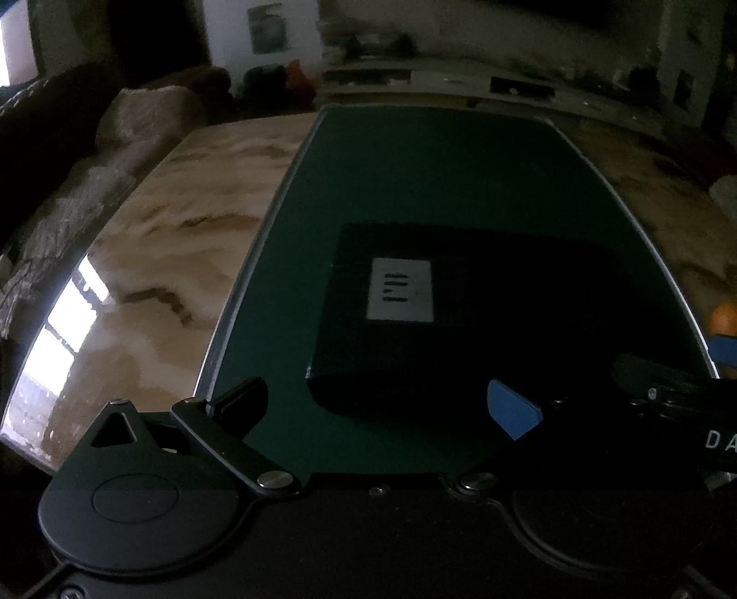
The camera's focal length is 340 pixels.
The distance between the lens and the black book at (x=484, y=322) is 24.3 cm.
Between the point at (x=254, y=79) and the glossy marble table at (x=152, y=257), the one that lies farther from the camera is the point at (x=254, y=79).
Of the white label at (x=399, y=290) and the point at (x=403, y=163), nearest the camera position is the white label at (x=399, y=290).
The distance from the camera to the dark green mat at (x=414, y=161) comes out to 52.2 cm.
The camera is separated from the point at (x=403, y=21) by 152.8 cm.
